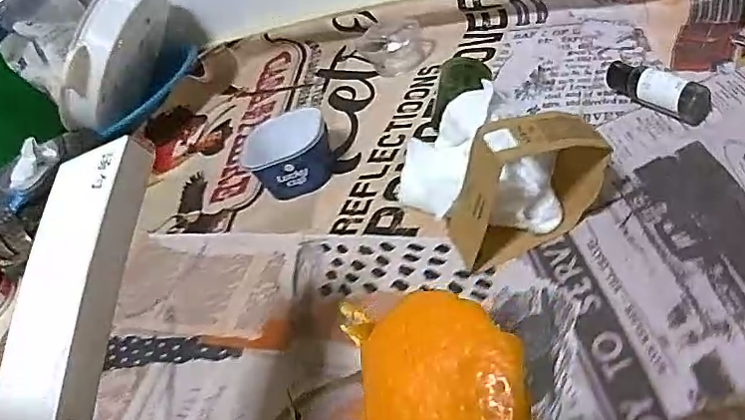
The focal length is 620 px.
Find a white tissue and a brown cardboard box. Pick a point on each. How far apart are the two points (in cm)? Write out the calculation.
White tissue: at (434, 167), depth ≈ 38.5 cm
Brown cardboard box: at (572, 140), depth ≈ 30.5 cm
Offset across the image ≈ 6.7 cm
Depth offset = 38.5 - 30.5 = 8.0 cm
Distance = sqrt(offset across the image^2 + depth offset^2) = sqrt(6.7^2 + 8.0^2) = 10.4 cm
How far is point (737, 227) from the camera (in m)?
0.30
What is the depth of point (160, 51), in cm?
65.4
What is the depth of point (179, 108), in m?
0.64
